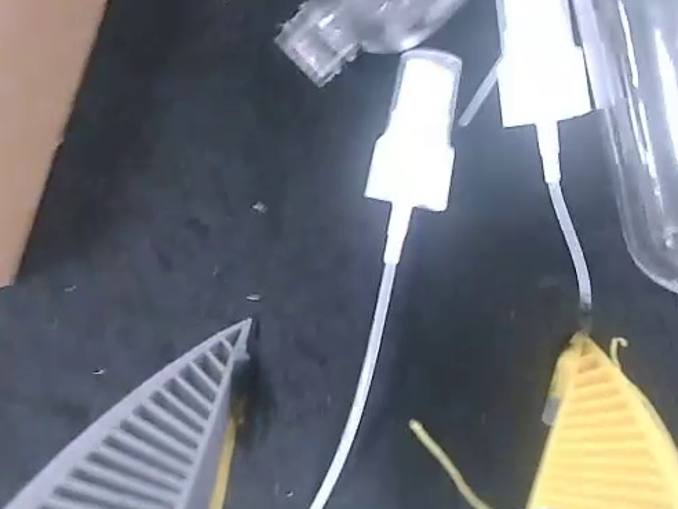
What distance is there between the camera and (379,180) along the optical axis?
0.179 m

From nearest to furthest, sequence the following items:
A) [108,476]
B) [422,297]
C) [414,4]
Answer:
[108,476] < [414,4] < [422,297]

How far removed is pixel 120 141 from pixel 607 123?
0.147 metres

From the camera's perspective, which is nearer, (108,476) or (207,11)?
(108,476)

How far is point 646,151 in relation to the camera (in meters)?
0.165

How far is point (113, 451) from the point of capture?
0.093 meters

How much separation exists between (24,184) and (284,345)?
9.6 centimetres

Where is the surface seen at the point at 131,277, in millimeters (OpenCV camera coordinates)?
(-69, 8, 208)

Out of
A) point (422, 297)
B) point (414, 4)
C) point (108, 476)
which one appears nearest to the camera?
point (108, 476)

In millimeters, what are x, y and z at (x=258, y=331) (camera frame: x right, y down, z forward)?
(-26, 25, 203)

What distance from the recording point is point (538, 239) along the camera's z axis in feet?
0.613

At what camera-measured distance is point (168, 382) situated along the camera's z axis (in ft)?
0.362

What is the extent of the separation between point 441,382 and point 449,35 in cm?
10.5

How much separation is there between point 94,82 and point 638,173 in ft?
0.546

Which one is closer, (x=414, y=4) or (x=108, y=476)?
(x=108, y=476)

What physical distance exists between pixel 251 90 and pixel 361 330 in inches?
3.27

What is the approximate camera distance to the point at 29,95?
0.584ft

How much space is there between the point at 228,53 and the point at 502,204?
9.7 centimetres

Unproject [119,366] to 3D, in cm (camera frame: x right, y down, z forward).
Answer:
(-7.4, 3.8, 21.1)

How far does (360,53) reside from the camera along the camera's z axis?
0.189 m

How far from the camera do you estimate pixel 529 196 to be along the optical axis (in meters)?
0.186

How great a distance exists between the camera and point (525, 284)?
18.9 centimetres

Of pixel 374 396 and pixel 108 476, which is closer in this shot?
pixel 108 476
